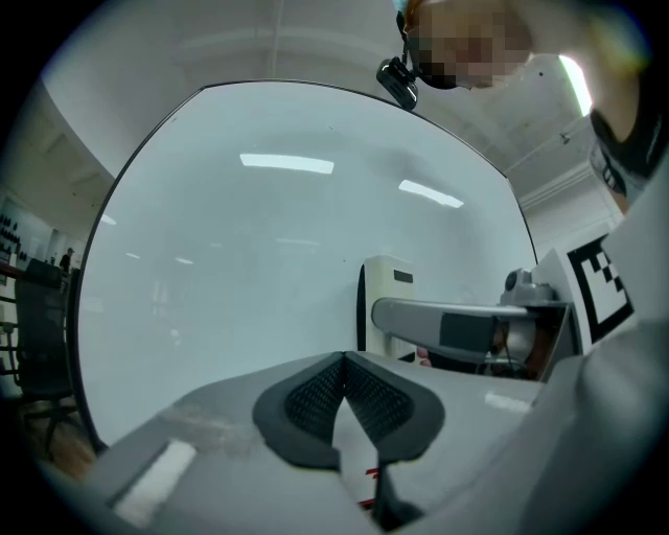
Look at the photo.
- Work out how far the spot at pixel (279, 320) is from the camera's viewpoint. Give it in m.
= 0.179
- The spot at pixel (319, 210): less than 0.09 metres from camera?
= no
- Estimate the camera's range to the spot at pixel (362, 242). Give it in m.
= 0.224
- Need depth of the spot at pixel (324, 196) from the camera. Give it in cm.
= 22.6
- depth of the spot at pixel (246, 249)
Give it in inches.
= 7.3
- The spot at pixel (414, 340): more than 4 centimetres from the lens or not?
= yes
